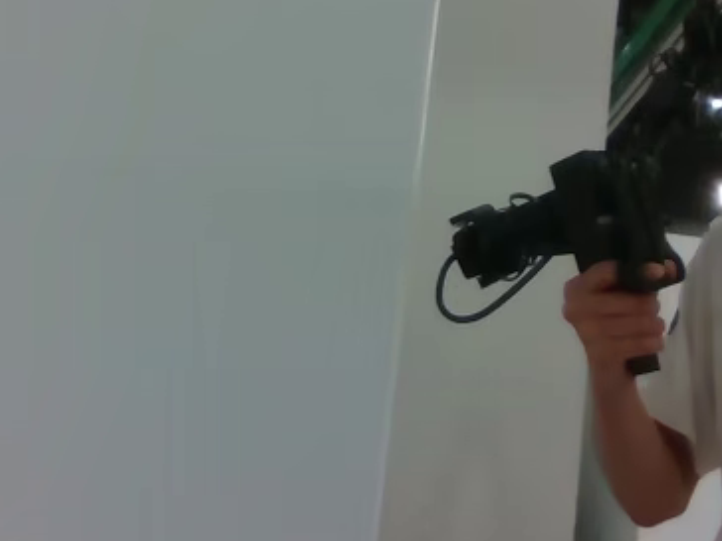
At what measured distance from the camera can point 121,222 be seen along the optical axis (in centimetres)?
79.8

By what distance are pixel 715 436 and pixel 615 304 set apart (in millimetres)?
260

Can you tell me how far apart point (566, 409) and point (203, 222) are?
111.2 cm

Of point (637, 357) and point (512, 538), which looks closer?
point (637, 357)

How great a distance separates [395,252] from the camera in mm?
800

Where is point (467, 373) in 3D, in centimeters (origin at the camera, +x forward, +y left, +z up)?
(181.5, -15.6, -15.2)

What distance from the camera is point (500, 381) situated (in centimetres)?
181.3

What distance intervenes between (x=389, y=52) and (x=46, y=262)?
272mm

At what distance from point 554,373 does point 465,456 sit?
180 millimetres

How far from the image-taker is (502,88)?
6.163 feet

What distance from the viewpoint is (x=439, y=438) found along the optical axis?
5.909ft

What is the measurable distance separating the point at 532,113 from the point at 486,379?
1.357 ft

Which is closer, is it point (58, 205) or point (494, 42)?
point (58, 205)

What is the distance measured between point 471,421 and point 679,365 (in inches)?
28.79

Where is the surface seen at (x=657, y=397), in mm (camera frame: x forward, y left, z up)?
(1112, -262, -112)

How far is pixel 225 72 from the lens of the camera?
2.684 ft

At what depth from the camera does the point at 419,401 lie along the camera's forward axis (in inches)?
71.25

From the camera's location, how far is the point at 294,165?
2.651 feet

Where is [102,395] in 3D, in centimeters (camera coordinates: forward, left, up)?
(77.9, 16.8, -8.1)

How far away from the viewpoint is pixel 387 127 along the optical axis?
0.814m
